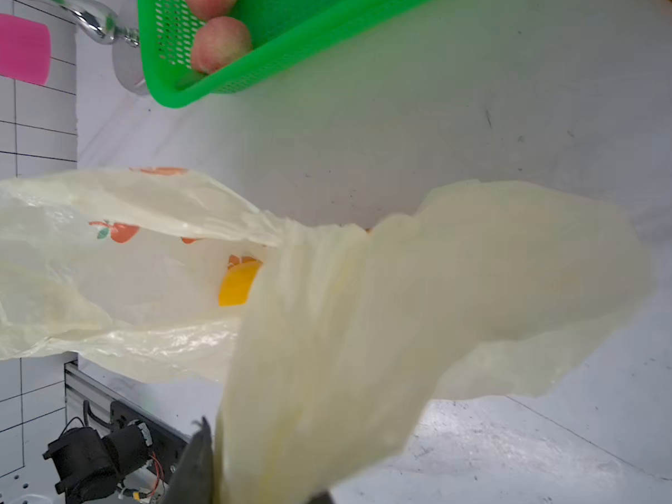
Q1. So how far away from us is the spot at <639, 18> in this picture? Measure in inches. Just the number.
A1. 11.6

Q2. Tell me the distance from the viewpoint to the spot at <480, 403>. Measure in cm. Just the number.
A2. 34.4

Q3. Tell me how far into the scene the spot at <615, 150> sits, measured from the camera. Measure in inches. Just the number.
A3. 11.9

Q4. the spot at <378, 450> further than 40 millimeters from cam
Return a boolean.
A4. True

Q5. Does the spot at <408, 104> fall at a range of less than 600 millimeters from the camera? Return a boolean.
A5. True

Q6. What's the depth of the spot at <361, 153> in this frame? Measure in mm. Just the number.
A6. 383

